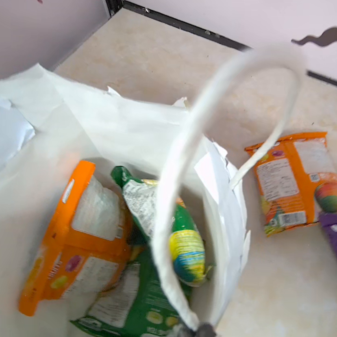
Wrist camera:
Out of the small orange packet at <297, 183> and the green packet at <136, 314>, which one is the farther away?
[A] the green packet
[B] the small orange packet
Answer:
B
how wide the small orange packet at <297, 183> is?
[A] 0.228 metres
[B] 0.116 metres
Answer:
B
